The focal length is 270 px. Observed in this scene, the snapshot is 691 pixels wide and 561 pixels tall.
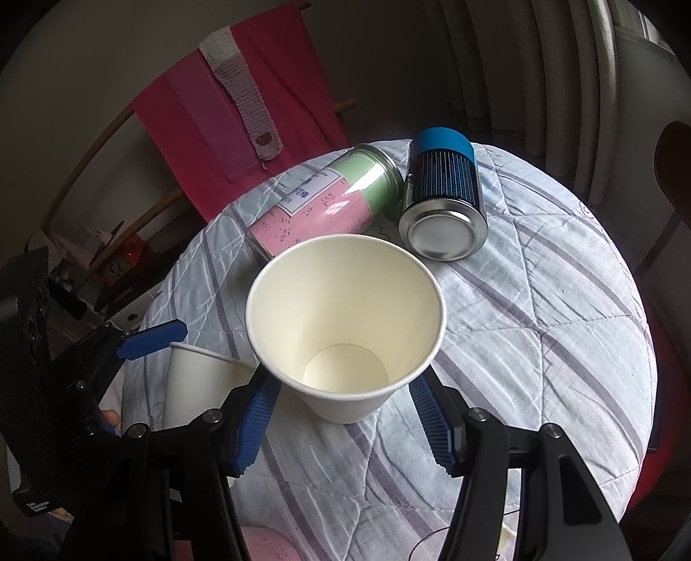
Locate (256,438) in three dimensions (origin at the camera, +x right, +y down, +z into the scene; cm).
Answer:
(-3.1, 5.4, 7.9)

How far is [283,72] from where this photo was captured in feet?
2.373

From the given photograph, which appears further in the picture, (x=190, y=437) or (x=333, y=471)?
(x=333, y=471)

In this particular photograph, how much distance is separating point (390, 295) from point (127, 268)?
168.0 centimetres

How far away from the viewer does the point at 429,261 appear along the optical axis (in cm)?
20.4

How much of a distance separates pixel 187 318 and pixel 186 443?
245mm

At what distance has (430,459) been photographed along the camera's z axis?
4.67 inches

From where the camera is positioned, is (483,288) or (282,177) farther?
(282,177)

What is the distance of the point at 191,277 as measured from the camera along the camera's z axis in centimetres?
31.2

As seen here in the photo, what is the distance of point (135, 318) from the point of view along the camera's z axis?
133.3 centimetres

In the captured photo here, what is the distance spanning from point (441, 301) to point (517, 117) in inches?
35.01

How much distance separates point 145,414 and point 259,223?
23.1 cm

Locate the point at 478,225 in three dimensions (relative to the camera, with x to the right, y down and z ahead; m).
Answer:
(0.087, -0.037, 0.163)

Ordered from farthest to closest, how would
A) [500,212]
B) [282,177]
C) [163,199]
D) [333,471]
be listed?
[163,199] > [282,177] > [500,212] > [333,471]

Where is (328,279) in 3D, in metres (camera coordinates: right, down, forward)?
(-0.008, 0.000, 0.133)

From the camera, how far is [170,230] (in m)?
1.268

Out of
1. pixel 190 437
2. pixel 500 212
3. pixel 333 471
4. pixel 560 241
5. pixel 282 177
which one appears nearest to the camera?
pixel 190 437

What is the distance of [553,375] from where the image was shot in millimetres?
118

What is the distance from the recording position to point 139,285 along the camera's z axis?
1.288 m

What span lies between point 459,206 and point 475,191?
0.027 metres

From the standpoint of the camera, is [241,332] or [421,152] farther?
[241,332]

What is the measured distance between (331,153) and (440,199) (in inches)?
11.05

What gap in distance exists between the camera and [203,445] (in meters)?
0.059
